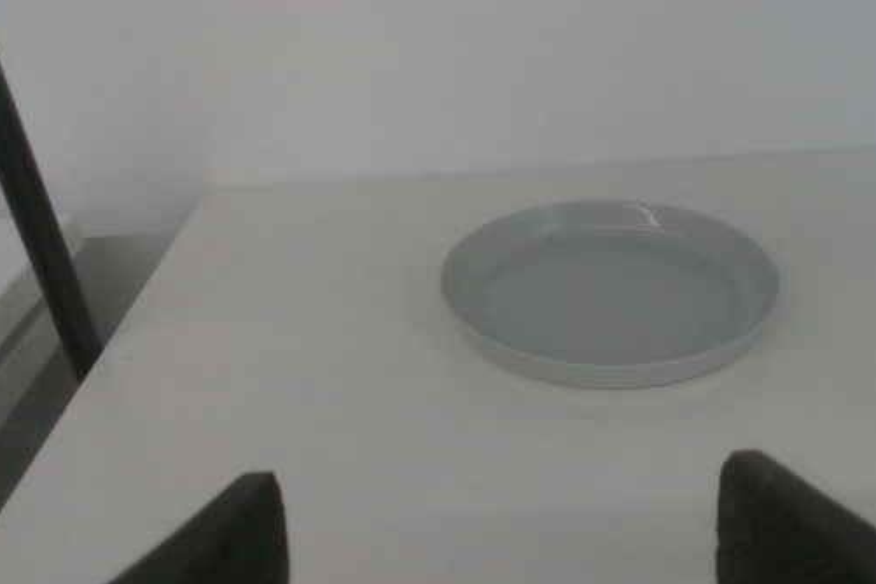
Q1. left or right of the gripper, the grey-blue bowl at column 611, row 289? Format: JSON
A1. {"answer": "right"}

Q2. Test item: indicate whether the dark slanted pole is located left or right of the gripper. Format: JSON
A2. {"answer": "left"}

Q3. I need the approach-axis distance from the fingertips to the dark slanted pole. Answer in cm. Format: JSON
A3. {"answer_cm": 28.6}

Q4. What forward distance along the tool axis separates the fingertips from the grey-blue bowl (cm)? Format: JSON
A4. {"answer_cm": 34.0}

